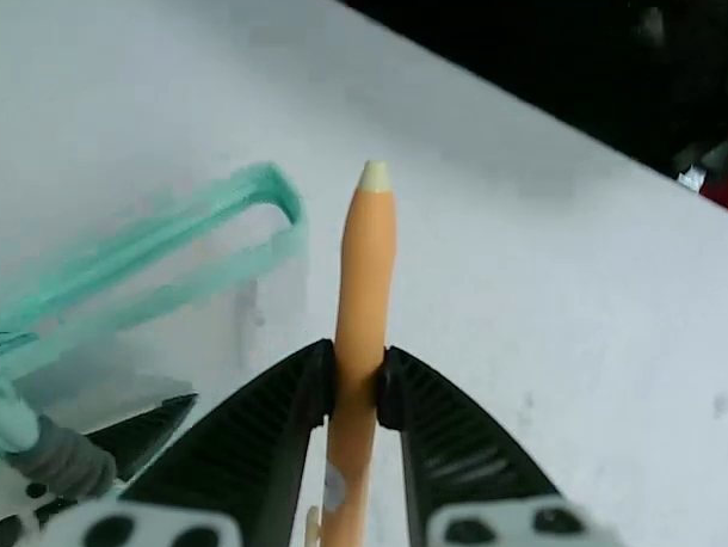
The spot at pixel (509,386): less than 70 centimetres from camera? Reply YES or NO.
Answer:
YES
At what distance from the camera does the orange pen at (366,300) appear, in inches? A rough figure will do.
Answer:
5 inches
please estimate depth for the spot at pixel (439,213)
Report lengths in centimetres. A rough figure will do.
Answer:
40 centimetres
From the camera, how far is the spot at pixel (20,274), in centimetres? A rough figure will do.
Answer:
35 centimetres
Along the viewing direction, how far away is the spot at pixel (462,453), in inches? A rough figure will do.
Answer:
4 inches
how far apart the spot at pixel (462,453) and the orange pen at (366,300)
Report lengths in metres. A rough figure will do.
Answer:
0.04 metres
